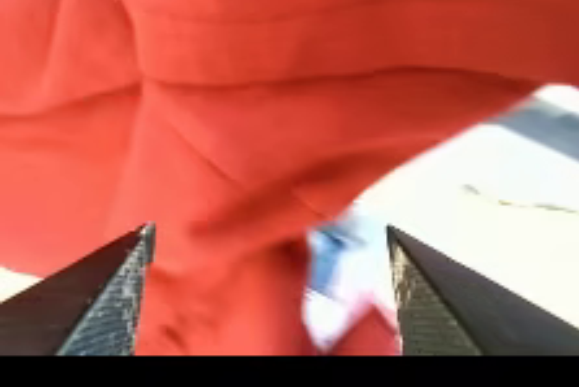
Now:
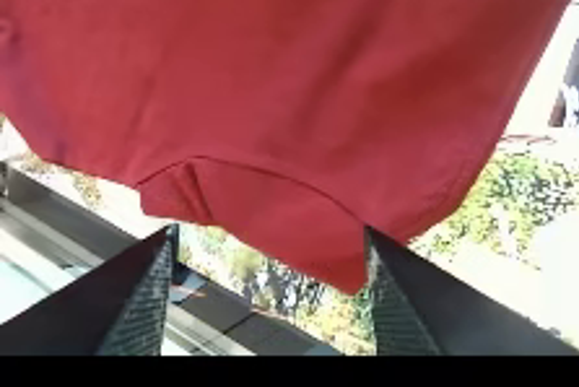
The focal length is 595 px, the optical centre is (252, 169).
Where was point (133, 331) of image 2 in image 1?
on the gripper
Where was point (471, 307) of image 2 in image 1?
on the gripper
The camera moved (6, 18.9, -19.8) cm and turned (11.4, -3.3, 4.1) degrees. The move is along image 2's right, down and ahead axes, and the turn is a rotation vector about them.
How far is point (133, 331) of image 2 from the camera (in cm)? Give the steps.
Same point in image 1: it moves with the camera, so can't triangulate
Depth by eye ≈ 13.1 cm
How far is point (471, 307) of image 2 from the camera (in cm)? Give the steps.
Same point in image 1: it moves with the camera, so can't triangulate
Depth by eye ≈ 11.5 cm
